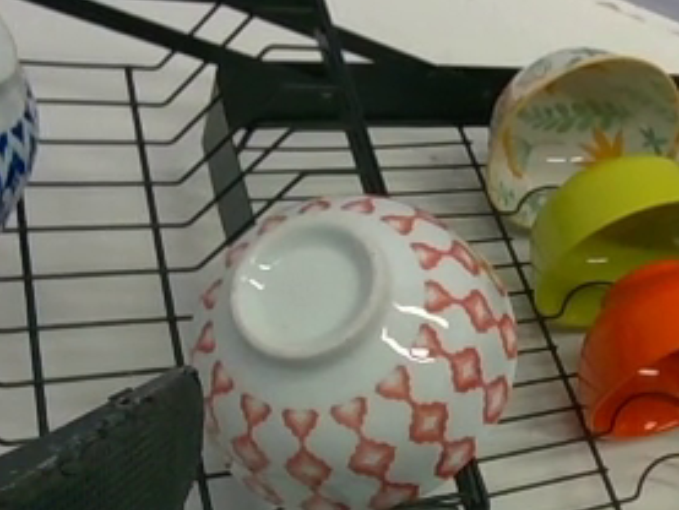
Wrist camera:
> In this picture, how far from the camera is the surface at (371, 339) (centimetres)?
28.7 centimetres
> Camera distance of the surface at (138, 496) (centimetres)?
13.7 centimetres
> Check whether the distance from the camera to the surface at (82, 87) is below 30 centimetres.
no
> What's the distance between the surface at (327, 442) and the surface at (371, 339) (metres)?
0.033 metres
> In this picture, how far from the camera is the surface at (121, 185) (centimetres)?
45.7 centimetres
